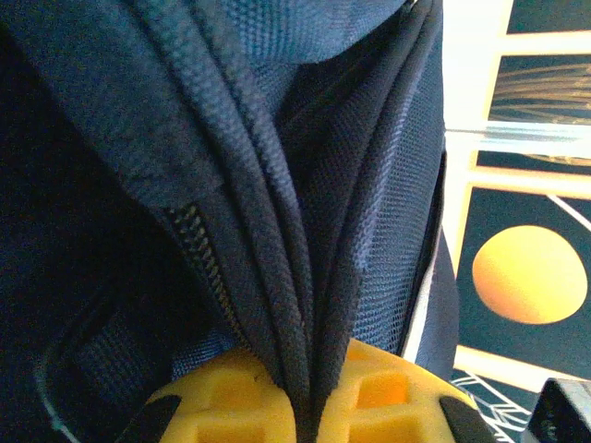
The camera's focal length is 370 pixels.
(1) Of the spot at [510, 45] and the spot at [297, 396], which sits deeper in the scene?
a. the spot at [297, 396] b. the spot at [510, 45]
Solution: b. the spot at [510, 45]
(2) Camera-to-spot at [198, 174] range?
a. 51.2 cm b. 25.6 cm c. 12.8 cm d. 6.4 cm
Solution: d. 6.4 cm
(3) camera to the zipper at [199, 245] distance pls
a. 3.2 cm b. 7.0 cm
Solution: b. 7.0 cm
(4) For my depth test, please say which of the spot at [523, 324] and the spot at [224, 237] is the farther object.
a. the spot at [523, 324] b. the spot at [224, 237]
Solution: a. the spot at [523, 324]
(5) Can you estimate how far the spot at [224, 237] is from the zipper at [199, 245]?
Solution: 0.5 cm
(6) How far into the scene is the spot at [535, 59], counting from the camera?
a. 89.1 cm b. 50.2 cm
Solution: b. 50.2 cm
